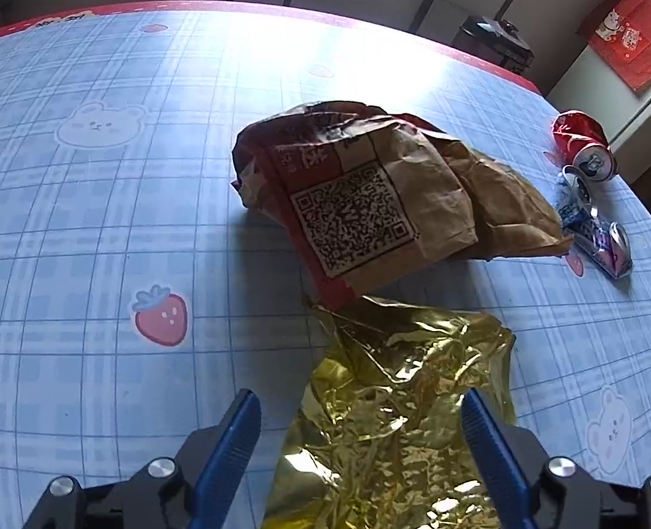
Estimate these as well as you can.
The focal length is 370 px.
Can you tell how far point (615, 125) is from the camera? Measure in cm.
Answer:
113.1
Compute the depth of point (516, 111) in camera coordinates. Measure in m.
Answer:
0.392
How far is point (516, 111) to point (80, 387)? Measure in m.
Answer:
0.495
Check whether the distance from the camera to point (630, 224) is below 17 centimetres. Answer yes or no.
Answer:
no
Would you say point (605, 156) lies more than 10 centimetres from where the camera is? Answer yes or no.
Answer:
yes
